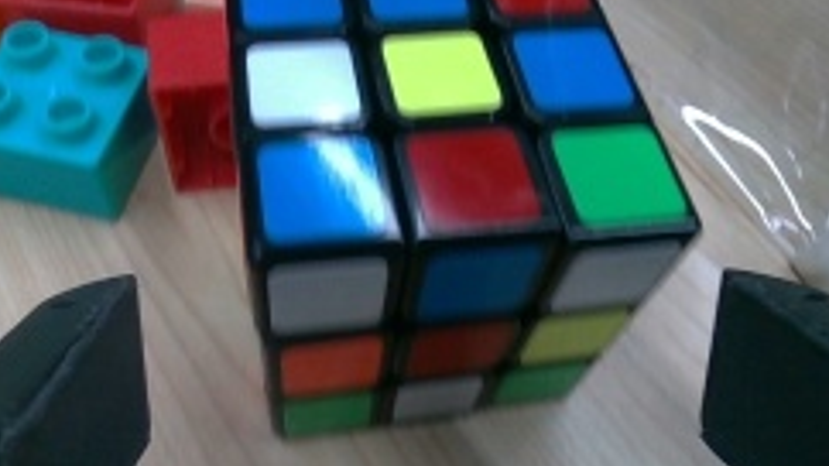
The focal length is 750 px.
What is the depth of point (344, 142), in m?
0.093
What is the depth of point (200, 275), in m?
0.149
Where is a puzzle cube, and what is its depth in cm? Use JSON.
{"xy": [443, 176], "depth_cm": 9.1}
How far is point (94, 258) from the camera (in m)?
0.149
